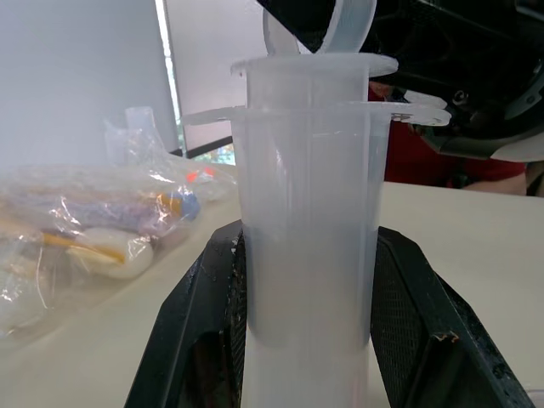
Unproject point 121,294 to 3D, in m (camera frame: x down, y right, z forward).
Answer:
(0.076, -0.128, 0.284)

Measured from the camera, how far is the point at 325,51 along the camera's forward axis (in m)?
0.077

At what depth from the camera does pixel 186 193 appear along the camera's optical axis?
39.7cm

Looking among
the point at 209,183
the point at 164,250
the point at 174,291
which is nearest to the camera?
the point at 174,291

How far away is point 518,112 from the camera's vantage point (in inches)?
4.46

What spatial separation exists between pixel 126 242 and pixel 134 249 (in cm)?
1.1

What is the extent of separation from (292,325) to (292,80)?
57 millimetres

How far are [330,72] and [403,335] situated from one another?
0.055 meters

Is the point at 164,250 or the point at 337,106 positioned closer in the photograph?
the point at 337,106

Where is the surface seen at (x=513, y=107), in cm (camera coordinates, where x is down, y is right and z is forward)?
(-3.4, 8.3, 11.3)

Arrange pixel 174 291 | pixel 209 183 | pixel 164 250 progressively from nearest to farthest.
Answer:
pixel 174 291 < pixel 164 250 < pixel 209 183

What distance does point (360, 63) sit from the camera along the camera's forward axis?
0.070 m

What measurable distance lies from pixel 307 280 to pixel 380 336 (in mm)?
22

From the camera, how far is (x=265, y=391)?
92 millimetres

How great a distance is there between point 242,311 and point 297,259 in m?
0.018

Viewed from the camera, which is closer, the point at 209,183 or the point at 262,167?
the point at 262,167

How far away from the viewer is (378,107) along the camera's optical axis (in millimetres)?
72

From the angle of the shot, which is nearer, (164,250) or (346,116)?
(346,116)

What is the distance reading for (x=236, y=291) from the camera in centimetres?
7.2

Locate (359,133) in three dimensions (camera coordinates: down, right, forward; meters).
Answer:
(-0.015, 0.019, 0.072)

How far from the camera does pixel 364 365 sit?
0.091 m

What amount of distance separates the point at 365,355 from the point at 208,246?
5.2 cm

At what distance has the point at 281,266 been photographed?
0.255ft
